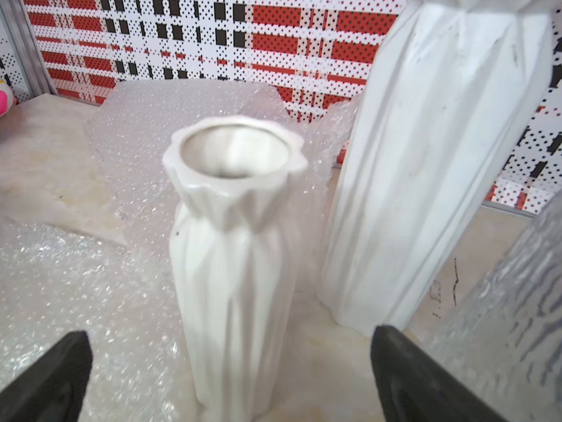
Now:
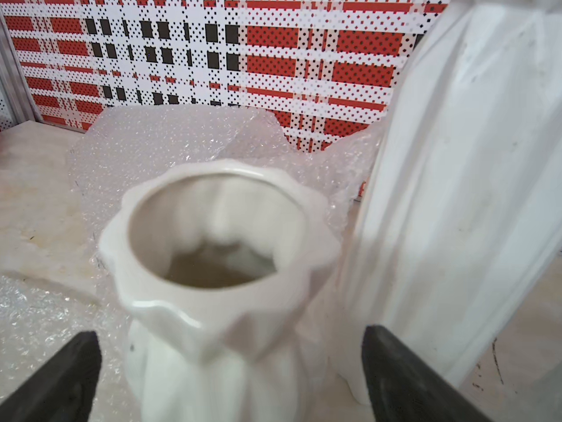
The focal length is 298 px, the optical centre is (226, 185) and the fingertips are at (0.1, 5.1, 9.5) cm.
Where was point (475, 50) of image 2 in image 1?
[421, 38]
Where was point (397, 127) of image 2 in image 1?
[369, 96]
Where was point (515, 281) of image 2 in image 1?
[451, 214]
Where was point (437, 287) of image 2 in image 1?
[394, 220]
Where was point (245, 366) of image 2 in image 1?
[250, 234]
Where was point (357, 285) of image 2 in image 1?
[339, 225]
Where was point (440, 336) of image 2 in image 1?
[399, 262]
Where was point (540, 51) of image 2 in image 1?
[461, 40]
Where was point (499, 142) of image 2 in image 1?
[434, 106]
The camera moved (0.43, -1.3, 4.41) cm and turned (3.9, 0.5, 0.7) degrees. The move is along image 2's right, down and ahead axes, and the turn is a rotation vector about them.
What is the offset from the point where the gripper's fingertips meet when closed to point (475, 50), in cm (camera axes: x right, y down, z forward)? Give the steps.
Same point in image 1: (421, 38)
Lens distortion: small
With the camera's turn undone = (421, 38) rotated by (-3.9, -0.5, -0.7) degrees = (410, 61)
Disparity in x = 410 - 475 = -65 px
Pixels from centre = 410 - 226 = 184 px
Depth = (focal length * move right - pixels from centre * move ahead) / disparity = (298 * 0.43 - 184 * 4.41) / (-65) = (128.14 - 811.44) / (-65) = -683.3 / (-65) = 10.5 cm
Right of the camera ~ 8.8 cm
Down from the camera ~ -4.5 cm
Offset = (right, down, depth) - fingertips = (8.8, -4.5, 10.5) - (0.1, 5.1, 9.5) = (8.7, -9.6, 1.0) cm
If I closed now, would that point be between the fingertips? no
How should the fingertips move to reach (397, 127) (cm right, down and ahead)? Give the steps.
Same point in image 1: (369, 96)
Lens distortion: small
With the camera's turn undone = (369, 96) rotated by (-3.9, -0.5, -0.7) degrees = (362, 116)
Disparity in x = 362 - 397 = -35 px
Pixels from centre = 362 - 226 = 136 px
Depth = (focal length * move right - pixels from centre * move ahead) / disparity = (298 * 0.43 - 136 * 4.41) / (-35) = (128.14 - 599.76) / (-35) = -471.62 / (-35) = 13.5 cm
Right of the camera ~ 7.8 cm
Down from the camera ~ -2.4 cm
Offset = (right, down, depth) - fingertips = (7.8, -2.4, 13.5) - (0.1, 5.1, 9.5) = (7.7, -7.5, 4.0) cm
If I closed now, would that point be between the fingertips? no
